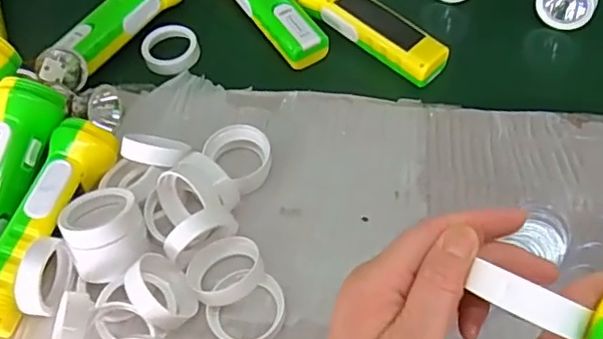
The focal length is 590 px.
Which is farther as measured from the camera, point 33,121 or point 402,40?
point 402,40

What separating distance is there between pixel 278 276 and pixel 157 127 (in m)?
0.171

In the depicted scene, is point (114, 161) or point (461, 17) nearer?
point (114, 161)

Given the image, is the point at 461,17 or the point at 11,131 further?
the point at 461,17

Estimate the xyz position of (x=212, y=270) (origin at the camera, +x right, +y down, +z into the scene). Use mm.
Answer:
(-65, 73, 435)

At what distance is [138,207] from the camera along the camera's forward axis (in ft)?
1.430

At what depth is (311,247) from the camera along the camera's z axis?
44.1 centimetres

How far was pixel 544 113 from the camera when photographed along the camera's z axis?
473 millimetres

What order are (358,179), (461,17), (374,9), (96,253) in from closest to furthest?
1. (96,253)
2. (358,179)
3. (374,9)
4. (461,17)

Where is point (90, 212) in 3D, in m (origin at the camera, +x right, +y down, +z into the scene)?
(-0.151, 0.030, 0.433)

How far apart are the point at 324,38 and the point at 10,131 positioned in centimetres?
26.0

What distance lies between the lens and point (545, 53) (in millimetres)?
553

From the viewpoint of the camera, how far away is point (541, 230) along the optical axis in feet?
1.326

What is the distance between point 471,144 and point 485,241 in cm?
20.1

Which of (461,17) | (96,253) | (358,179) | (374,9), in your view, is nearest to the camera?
(96,253)

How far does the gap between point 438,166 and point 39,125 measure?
11.95 inches

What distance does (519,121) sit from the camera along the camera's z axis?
0.472m

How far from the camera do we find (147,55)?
0.550m

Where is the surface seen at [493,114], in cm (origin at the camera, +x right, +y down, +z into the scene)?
(15.8, -4.5, 47.8)

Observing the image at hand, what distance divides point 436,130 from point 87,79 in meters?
0.311

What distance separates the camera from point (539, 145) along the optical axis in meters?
0.459

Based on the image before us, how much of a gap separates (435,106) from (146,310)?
0.278m

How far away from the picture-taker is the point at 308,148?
18.99 inches
